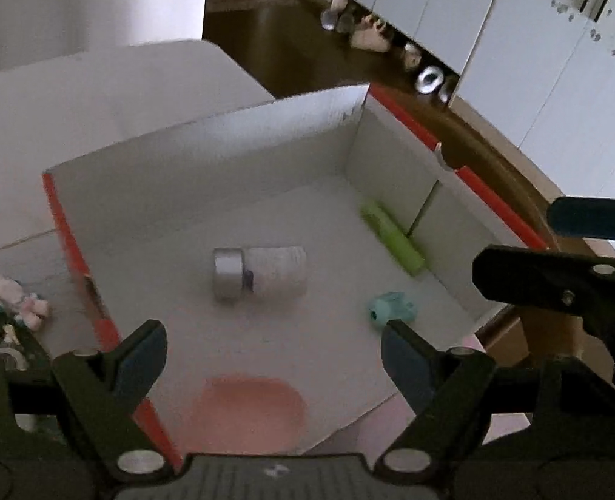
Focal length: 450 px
Which sits closer to the camera, the green tube near x=392, y=238 or the pink dish near x=246, y=412, in this frame?
Going with the pink dish.

Which sits closer to the camera, the spot at pixel x=554, y=111 or the silver-capped bottle near x=260, y=272, in this frame?
Going with the silver-capped bottle near x=260, y=272.

Which sits closer to the camera, the spot at pixel x=263, y=202 or the spot at pixel x=424, y=51, in this frame?
Going with the spot at pixel x=263, y=202.

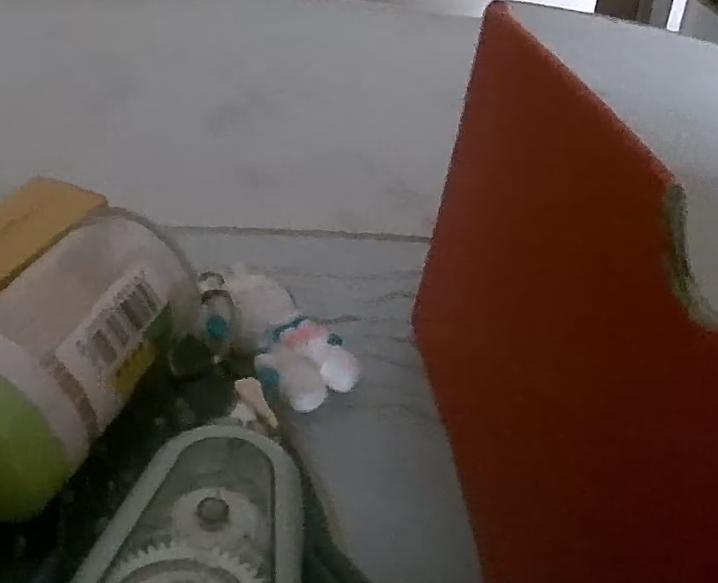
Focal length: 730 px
Which sits closer to the camera, the green-capped jar near x=43, y=386 or the red board near x=651, y=406, in this frame?
Going with the red board.

Which sits closer to the camera, the spot at pixel x=159, y=205 or the spot at pixel x=698, y=355, in this frame?
Going with the spot at pixel x=698, y=355.

Which sits closer to the camera, the spot at pixel x=48, y=157 or the spot at pixel x=512, y=26, in this frame?
Going with the spot at pixel x=512, y=26.

